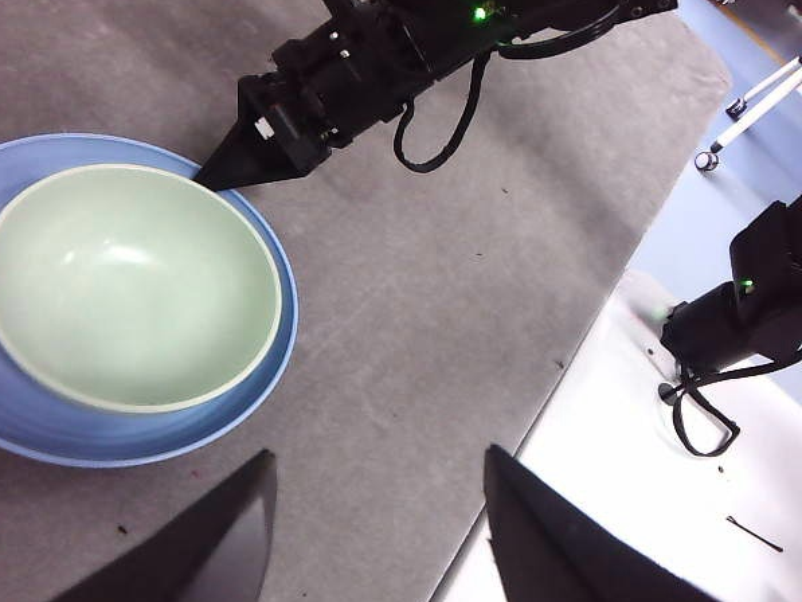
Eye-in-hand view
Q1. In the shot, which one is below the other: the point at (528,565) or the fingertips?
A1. the point at (528,565)

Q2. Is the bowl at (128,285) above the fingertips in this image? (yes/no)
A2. yes

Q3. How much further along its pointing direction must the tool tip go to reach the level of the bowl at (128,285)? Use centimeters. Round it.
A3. 22 cm

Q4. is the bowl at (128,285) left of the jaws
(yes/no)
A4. yes

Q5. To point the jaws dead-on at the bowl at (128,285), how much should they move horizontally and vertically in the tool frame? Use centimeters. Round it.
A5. left 14 cm and down 3 cm

